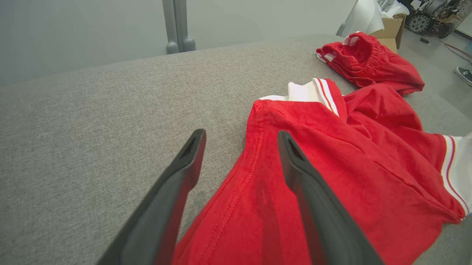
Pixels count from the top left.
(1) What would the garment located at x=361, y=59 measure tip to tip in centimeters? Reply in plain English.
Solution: 14.1 cm, roughly.
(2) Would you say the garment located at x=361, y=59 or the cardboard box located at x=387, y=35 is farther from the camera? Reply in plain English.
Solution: I'd go with the cardboard box.
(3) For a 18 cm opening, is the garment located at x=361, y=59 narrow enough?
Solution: Yes.
